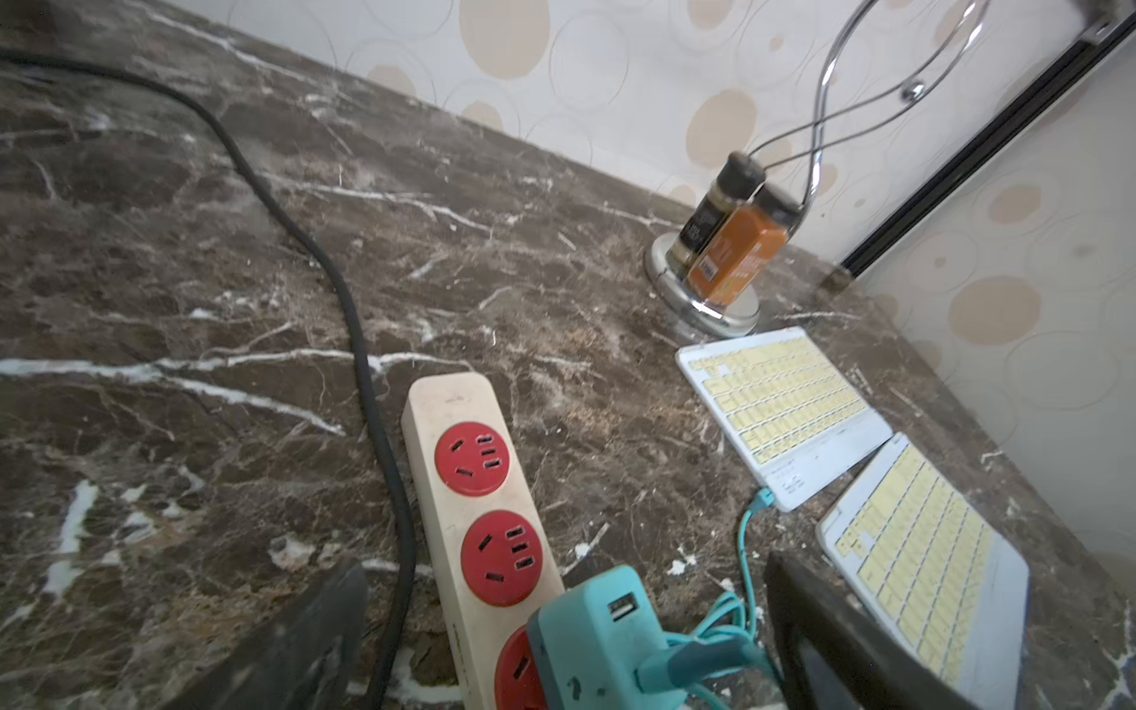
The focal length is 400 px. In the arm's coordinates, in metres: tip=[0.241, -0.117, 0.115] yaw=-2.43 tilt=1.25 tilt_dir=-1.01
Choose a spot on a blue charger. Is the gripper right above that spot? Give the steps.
Blue charger: pixel (597, 639)
Going straight down, the gripper lands at: (474, 643)
Error right in the picture ≈ 0.027 m
Error up in the picture ≈ -0.004 m
Picture right, in the arm's axes = (cos(yaw), sin(yaw)) = (cos(-2.43), sin(-2.43)) = (-0.757, -0.653)
Picture up, in the arm's axes = (-sin(yaw), cos(yaw)) = (0.653, -0.757)
Move = error right × picture right + error up × picture up = 0.027 × (-0.757, -0.653) + (-0.004) × (0.653, -0.757) = (-0.023, -0.015) m
Target = tip + move = (0.241, -0.117) + (-0.023, -0.015) = (0.218, -0.132) m
Distance to move = √((-0.023)² + (-0.015)²) = 0.027 m
Lined up (within 0.02 m)? 0.027 ≥ 0.02, so no
